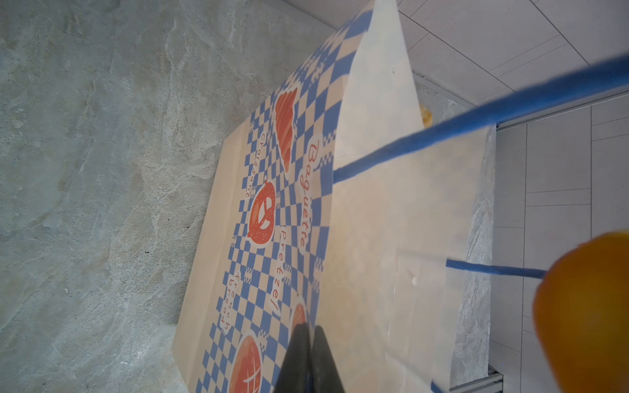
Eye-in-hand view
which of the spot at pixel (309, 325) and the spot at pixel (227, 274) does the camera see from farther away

the spot at pixel (227, 274)

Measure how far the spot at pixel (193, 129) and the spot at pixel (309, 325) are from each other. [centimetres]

32.6 cm

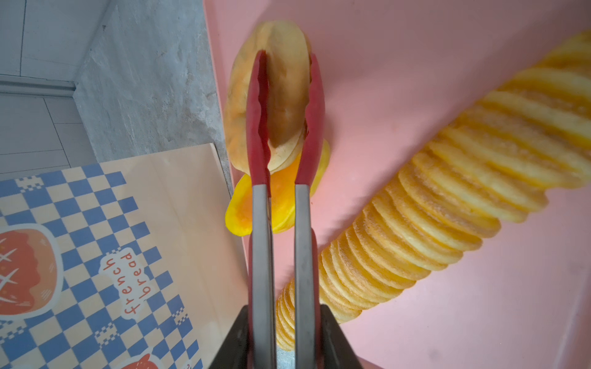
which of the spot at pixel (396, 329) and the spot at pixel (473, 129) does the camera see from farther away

the spot at pixel (396, 329)

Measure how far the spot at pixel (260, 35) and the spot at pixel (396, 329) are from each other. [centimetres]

24.2 cm

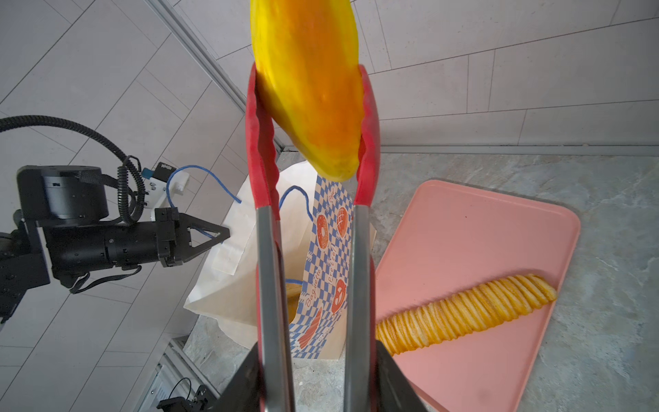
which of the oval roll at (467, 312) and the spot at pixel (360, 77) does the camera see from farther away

the oval roll at (467, 312)

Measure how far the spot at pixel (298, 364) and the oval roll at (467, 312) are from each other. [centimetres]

35.9 cm

